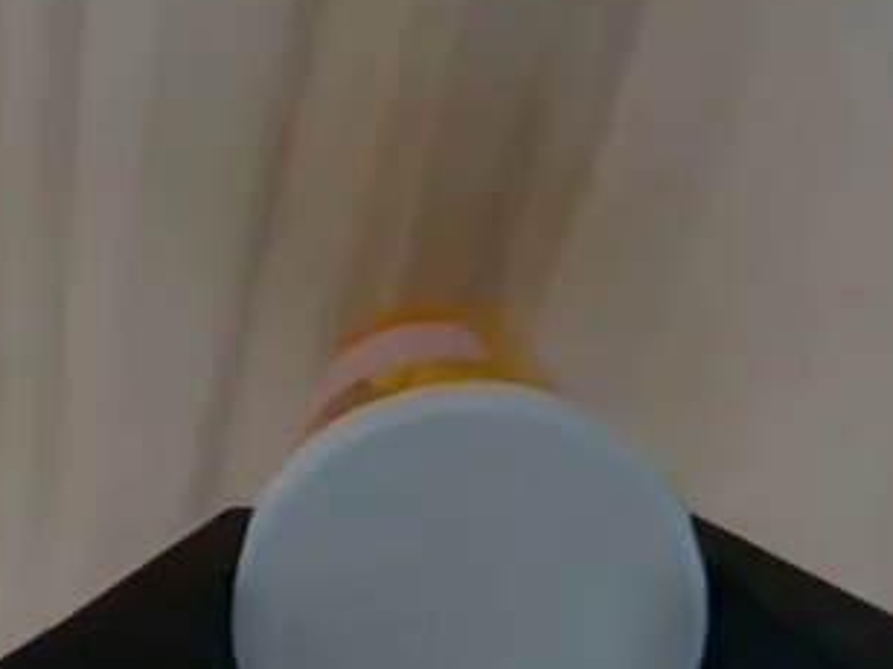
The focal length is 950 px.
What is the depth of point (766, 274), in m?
0.16
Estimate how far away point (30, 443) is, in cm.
17.1
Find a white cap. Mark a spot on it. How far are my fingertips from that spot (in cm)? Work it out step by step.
Where the fingertips would meet: at (469, 563), depth: about 11.0 cm
White cap: at (469, 594), depth: about 8.6 cm
Forward = object depth - fingertip depth = 8.6 - 11.0 = -2.4 cm
Right of the fingertips: about -0.2 cm
Down from the fingertips: about -0.1 cm
Total distance = sqrt(forward^2 + right^2 + down^2) = sqrt((-2.4)^2 + (-0.2)^2 + (-0.1)^2) = 2.4 cm
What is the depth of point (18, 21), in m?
0.14
